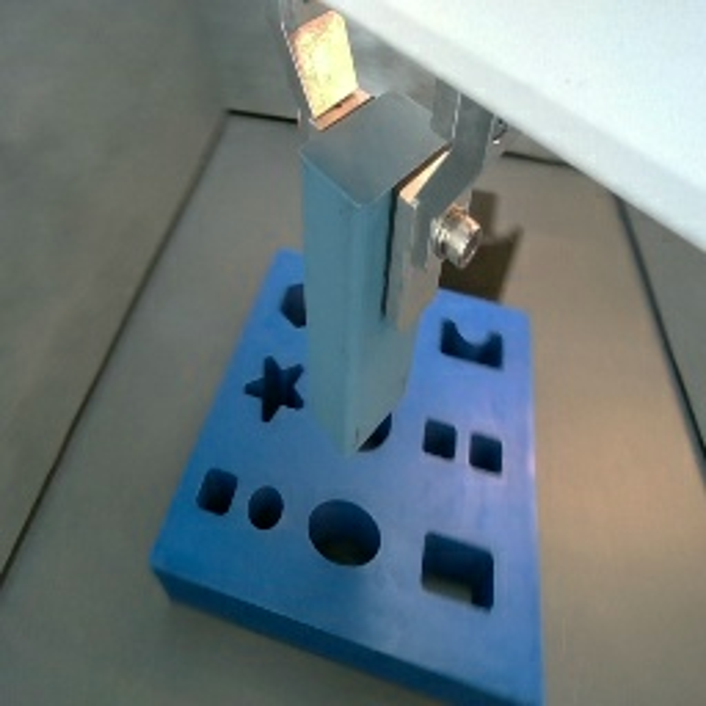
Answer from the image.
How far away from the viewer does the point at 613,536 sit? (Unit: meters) Maybe 0.325 m.
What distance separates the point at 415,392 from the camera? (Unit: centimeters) The point at 415,392 sits about 32.2 cm away.
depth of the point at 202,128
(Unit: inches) Close to 22.6 in.
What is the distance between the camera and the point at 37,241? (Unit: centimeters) About 36.0 cm from the camera.
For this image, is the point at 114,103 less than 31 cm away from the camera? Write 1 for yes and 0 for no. 0
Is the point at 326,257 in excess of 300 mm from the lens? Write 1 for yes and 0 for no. 0
